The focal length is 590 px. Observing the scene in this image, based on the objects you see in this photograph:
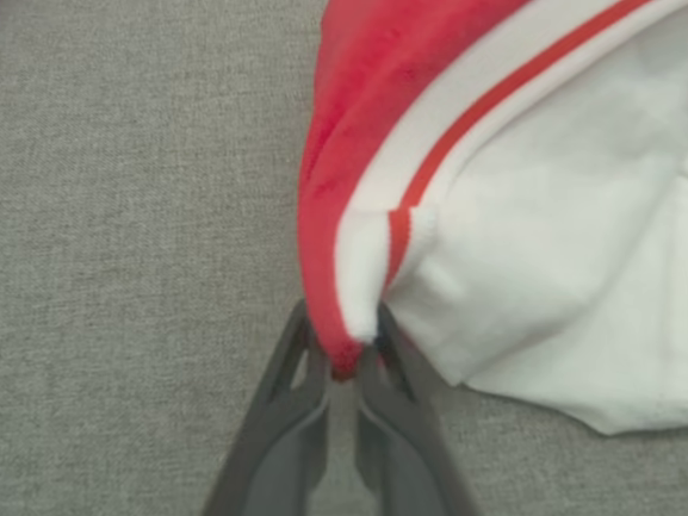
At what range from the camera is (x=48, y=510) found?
0.394 feet

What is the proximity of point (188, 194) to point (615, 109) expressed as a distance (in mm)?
111

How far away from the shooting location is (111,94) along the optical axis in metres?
0.187

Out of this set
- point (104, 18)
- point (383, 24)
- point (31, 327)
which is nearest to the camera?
point (383, 24)

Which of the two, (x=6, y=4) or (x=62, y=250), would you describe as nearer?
(x=62, y=250)

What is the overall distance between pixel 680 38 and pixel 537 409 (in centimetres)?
9.7

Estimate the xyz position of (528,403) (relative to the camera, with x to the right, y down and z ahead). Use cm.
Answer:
(4.3, 3.4, 13.4)

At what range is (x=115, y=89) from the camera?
0.189 m

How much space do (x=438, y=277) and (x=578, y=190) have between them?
4.4 centimetres

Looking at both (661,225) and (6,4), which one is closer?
(661,225)

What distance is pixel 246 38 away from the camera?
0.202 meters

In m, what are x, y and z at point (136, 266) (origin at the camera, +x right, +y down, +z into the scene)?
(-0.054, 0.002, 0.151)

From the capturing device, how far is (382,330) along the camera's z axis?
0.097 m

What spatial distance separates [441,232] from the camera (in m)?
0.116

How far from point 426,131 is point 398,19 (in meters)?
0.024

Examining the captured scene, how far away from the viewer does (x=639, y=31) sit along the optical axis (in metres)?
0.137

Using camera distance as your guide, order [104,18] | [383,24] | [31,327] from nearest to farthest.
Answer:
[383,24]
[31,327]
[104,18]

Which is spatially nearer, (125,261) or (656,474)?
(656,474)

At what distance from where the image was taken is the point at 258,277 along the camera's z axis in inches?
5.86

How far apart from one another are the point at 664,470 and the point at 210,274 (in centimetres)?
11.6

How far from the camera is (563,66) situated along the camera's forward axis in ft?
0.405

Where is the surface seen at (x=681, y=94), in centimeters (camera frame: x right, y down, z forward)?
(8.5, -4.1, 15.0)

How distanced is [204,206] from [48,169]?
0.167 feet
